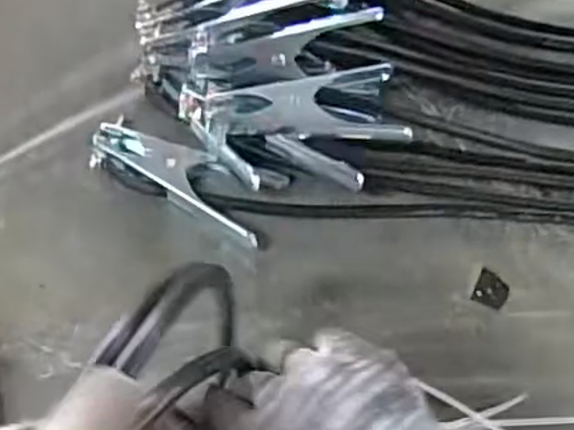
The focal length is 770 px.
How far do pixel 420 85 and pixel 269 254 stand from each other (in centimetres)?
17.5

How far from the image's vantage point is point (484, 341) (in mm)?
524

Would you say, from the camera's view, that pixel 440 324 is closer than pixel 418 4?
Yes

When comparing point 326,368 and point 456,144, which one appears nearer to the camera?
point 326,368

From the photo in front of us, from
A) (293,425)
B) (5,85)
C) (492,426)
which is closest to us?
(293,425)

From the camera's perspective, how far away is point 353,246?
52.9 centimetres

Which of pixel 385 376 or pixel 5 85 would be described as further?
pixel 5 85

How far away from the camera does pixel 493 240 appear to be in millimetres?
545

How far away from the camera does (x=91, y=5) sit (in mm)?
585

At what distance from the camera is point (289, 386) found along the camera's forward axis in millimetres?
306

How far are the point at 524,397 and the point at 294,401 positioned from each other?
0.875ft

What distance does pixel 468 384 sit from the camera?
515 millimetres

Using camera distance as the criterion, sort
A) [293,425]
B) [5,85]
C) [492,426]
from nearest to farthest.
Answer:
[293,425]
[492,426]
[5,85]

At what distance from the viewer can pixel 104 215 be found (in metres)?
0.533

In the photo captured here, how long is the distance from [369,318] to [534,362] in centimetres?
11.4

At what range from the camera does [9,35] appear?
572 millimetres

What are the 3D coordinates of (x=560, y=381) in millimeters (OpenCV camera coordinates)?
(181, 110, 515)

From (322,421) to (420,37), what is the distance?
0.374 meters

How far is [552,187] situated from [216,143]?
24.8cm

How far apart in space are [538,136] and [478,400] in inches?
7.92

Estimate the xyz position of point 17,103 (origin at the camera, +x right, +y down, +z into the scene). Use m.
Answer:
(-0.195, -0.081, 0.553)

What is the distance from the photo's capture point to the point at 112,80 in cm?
56.8

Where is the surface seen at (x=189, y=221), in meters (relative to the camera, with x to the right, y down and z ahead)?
(-0.068, 0.005, 0.533)
